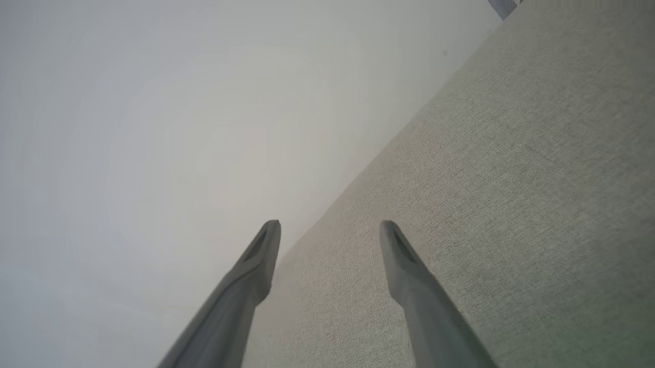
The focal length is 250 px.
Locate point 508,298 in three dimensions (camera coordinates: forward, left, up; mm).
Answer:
(147, -109, -69)

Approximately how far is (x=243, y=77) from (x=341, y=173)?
28.8cm

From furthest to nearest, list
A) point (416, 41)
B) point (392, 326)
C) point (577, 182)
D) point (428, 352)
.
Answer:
point (416, 41) → point (392, 326) → point (577, 182) → point (428, 352)

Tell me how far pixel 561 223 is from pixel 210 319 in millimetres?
185

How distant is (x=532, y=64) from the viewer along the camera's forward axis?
21.9cm

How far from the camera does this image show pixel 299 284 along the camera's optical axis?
15.36 inches

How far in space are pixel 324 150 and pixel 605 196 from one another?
46.8cm

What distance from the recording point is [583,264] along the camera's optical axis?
0.413 ft

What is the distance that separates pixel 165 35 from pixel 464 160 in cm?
51.9

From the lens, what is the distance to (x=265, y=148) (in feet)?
1.818

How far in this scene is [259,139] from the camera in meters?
0.542

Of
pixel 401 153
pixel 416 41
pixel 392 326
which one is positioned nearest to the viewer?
pixel 392 326

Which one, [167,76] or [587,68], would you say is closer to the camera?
[587,68]

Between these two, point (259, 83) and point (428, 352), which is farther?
point (259, 83)

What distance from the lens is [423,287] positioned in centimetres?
7.3

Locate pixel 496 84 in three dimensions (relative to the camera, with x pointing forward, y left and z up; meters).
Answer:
(0.246, -0.170, 0.099)

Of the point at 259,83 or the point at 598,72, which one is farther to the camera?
the point at 259,83

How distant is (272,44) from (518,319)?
501 millimetres

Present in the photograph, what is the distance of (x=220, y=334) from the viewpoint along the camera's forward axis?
0.225ft

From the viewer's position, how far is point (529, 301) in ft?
0.453

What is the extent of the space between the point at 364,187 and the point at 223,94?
1.103 feet

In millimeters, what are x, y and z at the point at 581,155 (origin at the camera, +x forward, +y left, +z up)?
(149, -158, 18)

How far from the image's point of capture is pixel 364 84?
498mm
